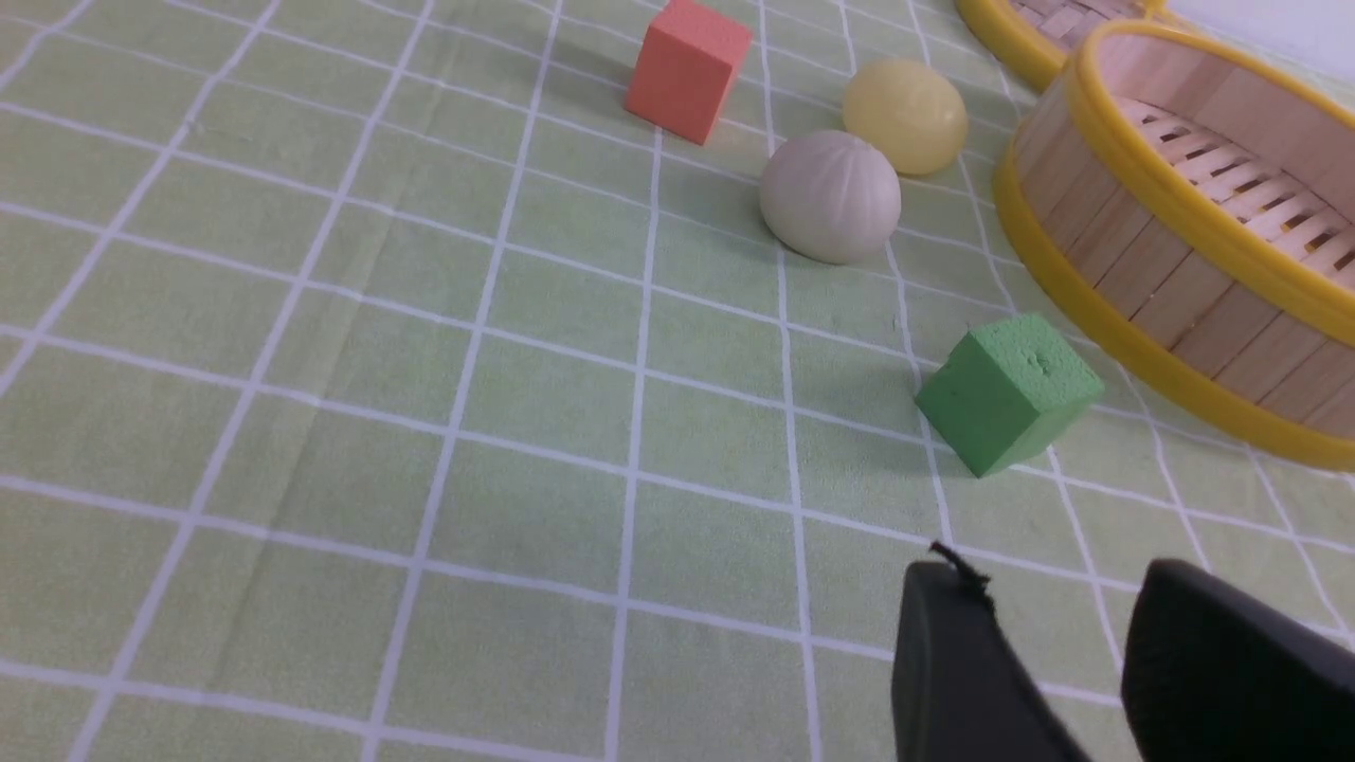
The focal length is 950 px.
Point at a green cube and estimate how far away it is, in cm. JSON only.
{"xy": [1013, 387], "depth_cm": 28.0}
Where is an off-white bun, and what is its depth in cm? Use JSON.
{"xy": [830, 181], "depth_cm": 32.8}
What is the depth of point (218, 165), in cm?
27.9
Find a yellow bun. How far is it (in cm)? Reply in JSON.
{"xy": [905, 114], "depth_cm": 38.7}
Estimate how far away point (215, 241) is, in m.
0.260
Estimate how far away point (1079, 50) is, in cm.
40.2
